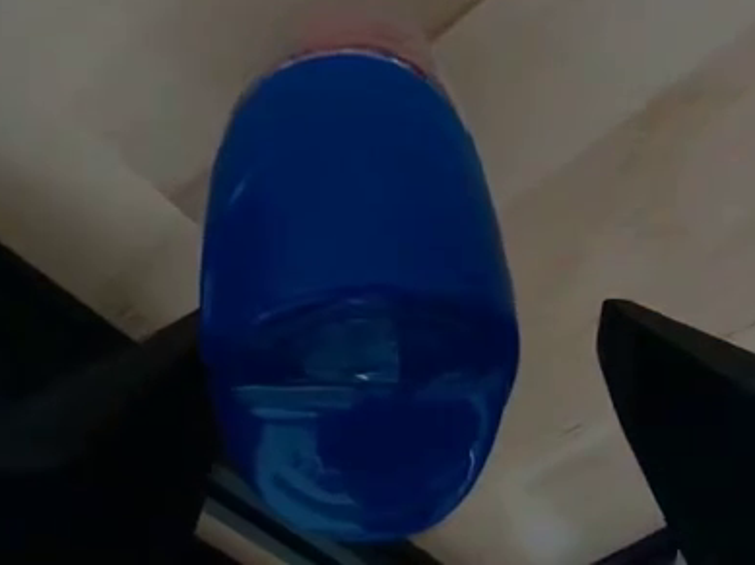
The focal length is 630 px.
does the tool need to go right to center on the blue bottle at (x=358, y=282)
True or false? False
